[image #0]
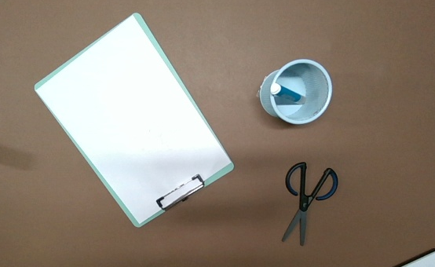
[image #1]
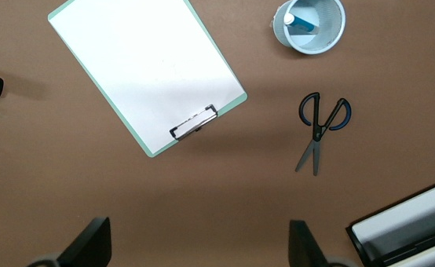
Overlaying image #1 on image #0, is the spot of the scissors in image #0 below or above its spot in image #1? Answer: below
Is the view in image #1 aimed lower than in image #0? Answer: yes
